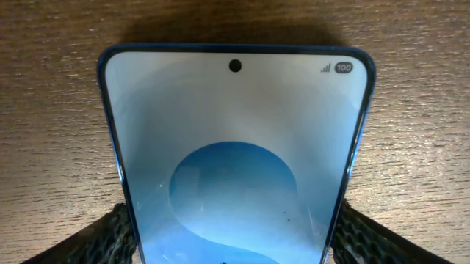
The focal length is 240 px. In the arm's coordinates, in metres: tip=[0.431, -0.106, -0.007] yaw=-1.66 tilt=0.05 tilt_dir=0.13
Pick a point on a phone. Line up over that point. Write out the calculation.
Phone: pixel (236, 117)
Where the gripper would land: (233, 216)
Gap right in the picture ≈ 0.001 m
Gap up in the picture ≈ 0.046 m
Picture right, in the arm's axes = (cos(yaw), sin(yaw)) = (cos(-1.66), sin(-1.66)) = (-0.089, -0.996)
Picture up, in the arm's axes = (-sin(yaw), cos(yaw)) = (0.996, -0.089)
Move = gap right × picture right + gap up × picture up = 0.001 × (-0.089, -0.996) + 0.046 × (0.996, -0.089) = (0.046, -0.005) m
New position = tip + move = (0.431, -0.106) + (0.046, -0.005) = (0.477, -0.111) m
Distance to move = √(0.046² + (-0.005)²) = 0.046 m
Lined up already (within 0.02 m)? 0.046 ≥ 0.02, so no
